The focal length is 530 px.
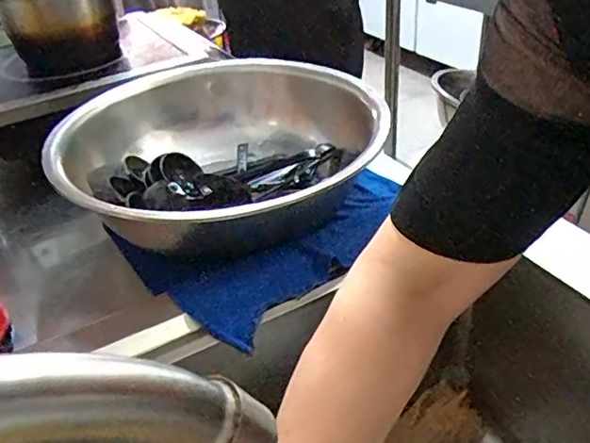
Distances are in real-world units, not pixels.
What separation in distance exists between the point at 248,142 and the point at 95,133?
0.614ft

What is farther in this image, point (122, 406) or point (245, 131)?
point (245, 131)

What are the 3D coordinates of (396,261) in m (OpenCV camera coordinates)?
(0.060, 0.024, 0.310)

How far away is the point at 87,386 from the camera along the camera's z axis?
99mm

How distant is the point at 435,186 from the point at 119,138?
458 mm

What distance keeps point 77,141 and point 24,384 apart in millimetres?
555

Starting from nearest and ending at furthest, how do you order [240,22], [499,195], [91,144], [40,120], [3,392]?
[3,392], [499,195], [91,144], [40,120], [240,22]

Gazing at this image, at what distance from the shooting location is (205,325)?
0.443 meters

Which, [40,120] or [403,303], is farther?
[40,120]

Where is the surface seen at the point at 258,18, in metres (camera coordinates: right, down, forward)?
(-0.077, -0.431, 1.117)

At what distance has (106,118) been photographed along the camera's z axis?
24.79 inches

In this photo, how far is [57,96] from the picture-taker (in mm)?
684

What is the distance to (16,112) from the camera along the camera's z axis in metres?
0.652

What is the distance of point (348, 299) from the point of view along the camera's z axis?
1.025 feet

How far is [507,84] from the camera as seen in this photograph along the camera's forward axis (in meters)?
0.264

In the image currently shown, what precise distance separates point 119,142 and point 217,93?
0.450 feet

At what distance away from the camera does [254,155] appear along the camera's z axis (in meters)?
0.702

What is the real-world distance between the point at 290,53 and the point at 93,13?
2.056 feet

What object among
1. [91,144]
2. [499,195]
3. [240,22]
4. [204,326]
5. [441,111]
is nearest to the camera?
[499,195]

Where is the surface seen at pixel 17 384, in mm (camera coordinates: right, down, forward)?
(-49, 28, 92)

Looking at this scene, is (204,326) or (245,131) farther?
(245,131)

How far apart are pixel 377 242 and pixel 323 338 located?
0.219 ft

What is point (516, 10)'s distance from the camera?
26.1 centimetres
